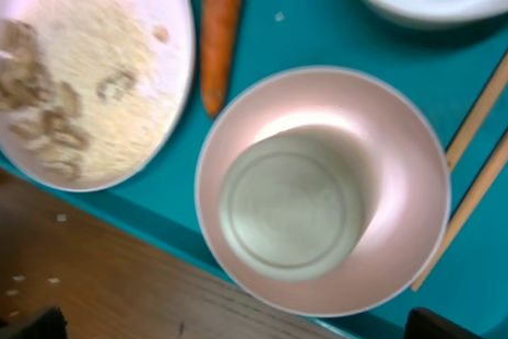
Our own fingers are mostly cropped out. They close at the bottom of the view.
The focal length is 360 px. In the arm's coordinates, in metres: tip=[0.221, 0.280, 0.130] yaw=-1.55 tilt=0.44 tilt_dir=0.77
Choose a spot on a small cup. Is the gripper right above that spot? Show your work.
Small cup: at (294, 196)
Going straight down, the gripper lands at: (270, 272)
Offset right in the picture: about 0.009 m
Offset up in the picture: about 0.030 m
Picture right, in the arm's axes = (cos(yaw), sin(yaw)) = (cos(-1.55), sin(-1.55)) = (0.021, -1.000)
Picture up, in the arm's axes = (-sin(yaw), cos(yaw)) = (1.000, 0.021)
Move = offset right * picture right + offset up * picture up = 0.009 * (0.021, -1.000) + 0.030 * (1.000, 0.021) = (0.030, -0.008) m
Target = tip + move = (0.221, 0.280) + (0.030, -0.008) = (0.251, 0.272) m
Length of the move = sqrt(0.030^2 + (-0.008)^2) = 0.031 m
Lined up (within 0.02 m)? 0.031 >= 0.02, so no
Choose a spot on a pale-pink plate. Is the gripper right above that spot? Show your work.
Pale-pink plate: at (335, 97)
Going straight down, the gripper lands at: (270, 272)
Offset right in the picture: about 0.021 m
Offset up in the picture: about 0.074 m
Picture right, in the arm's axes = (cos(yaw), sin(yaw)) = (cos(-1.55), sin(-1.55)) = (0.021, -1.000)
Picture up, in the arm's axes = (-sin(yaw), cos(yaw)) = (1.000, 0.021)
Move = offset right * picture right + offset up * picture up = 0.021 * (0.021, -1.000) + 0.074 * (1.000, 0.021) = (0.074, -0.019) m
Target = tip + move = (0.221, 0.280) + (0.074, -0.019) = (0.295, 0.261) m
Length of the move = sqrt(0.074^2 + (-0.019)^2) = 0.076 m
Lined up (within 0.02 m)? 0.076 >= 0.02, so no
